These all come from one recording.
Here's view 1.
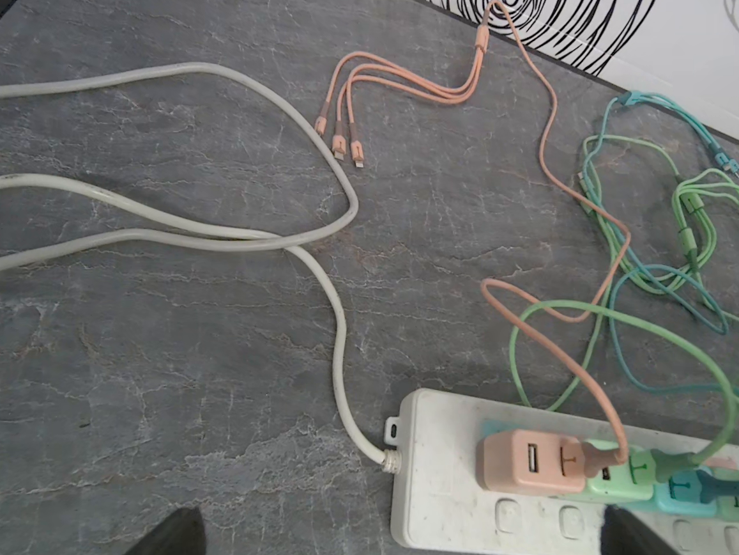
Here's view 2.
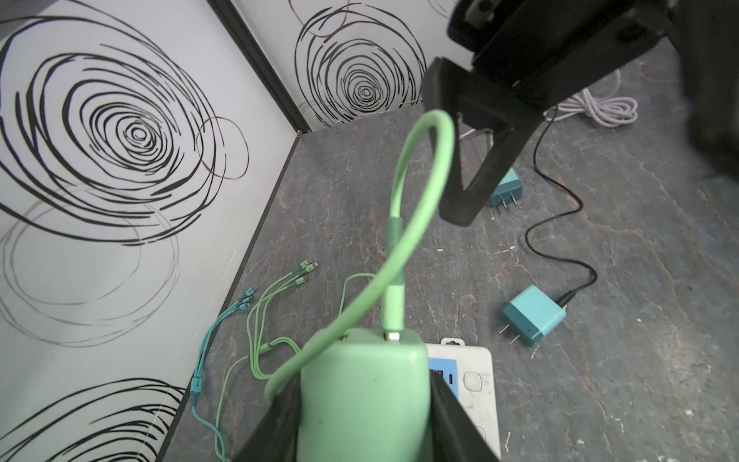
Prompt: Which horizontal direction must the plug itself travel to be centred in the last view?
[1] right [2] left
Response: 2

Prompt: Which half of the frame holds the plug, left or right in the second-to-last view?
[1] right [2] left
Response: 1

